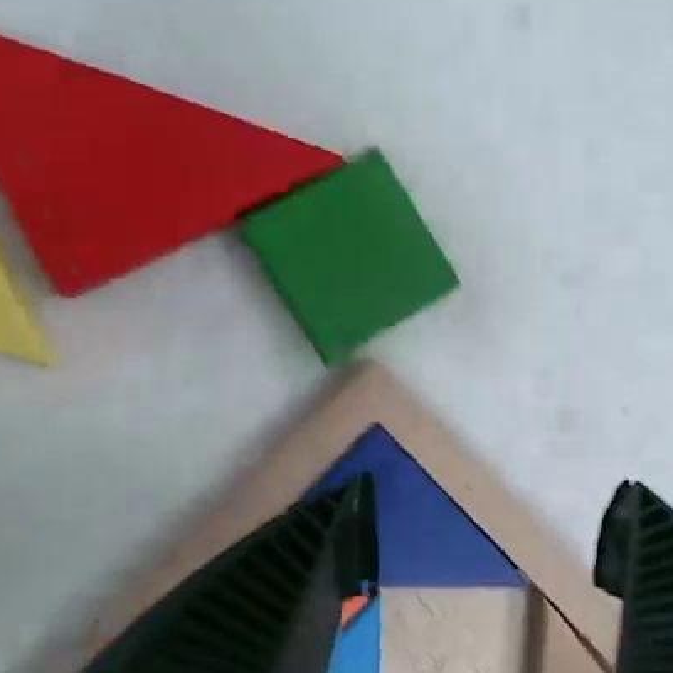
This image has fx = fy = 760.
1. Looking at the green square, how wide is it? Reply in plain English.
My estimate is 3.6 centimeters.
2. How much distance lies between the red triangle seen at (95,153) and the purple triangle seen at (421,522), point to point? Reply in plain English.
Around 10.7 centimeters, point to point.
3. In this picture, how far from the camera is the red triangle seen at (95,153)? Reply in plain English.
Approximately 16.3 centimeters.
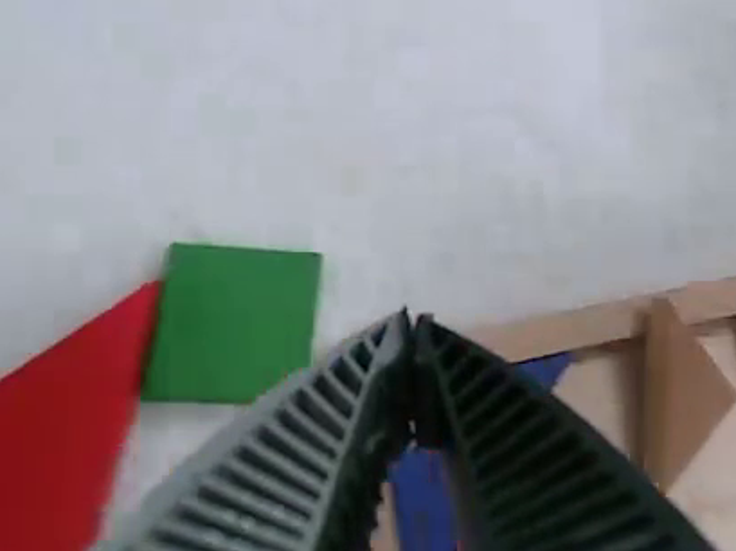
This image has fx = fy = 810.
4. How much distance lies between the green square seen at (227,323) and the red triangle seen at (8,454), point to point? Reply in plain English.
Around 5.3 centimeters, point to point.
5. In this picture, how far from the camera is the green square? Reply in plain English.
Approximately 18.3 centimeters.
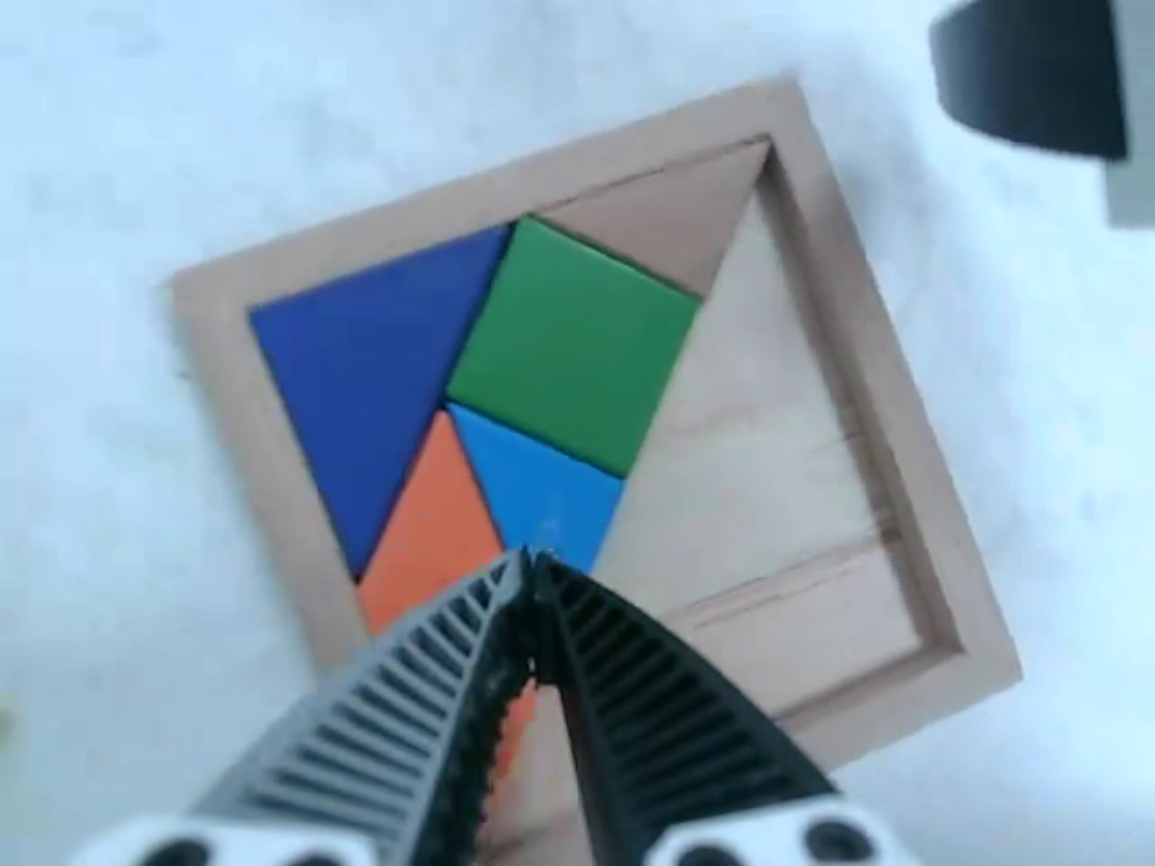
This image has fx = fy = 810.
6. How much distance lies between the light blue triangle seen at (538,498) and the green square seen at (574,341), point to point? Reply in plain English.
Around 2.9 centimeters, point to point.
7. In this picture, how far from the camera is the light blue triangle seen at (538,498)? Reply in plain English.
Approximately 14.6 centimeters.
